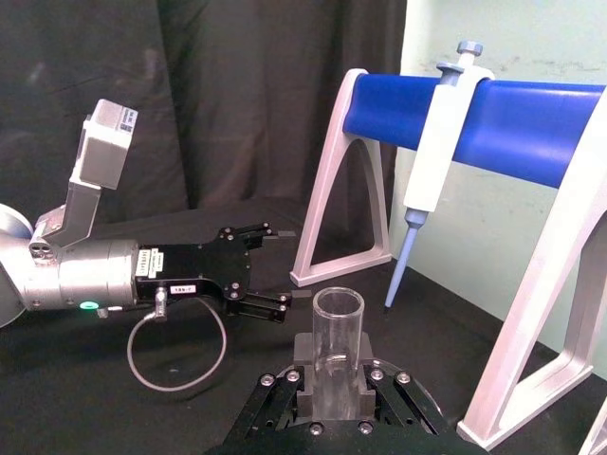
Of the spot at pixel (x=159, y=108) and the spot at pixel (x=417, y=205), the shallower in depth is the spot at pixel (x=417, y=205).
In this image, the spot at pixel (x=279, y=282) is behind the spot at pixel (x=533, y=261) by roughly 10.4 inches.
Of the spot at pixel (x=56, y=282) and the spot at pixel (x=564, y=78), the one nearer the lens is the spot at pixel (x=56, y=282).
The spot at pixel (x=392, y=438) lies at roughly 3.7 inches from the camera.
The spot at pixel (x=56, y=282) and the spot at pixel (x=392, y=438) are 11.2 inches apart.
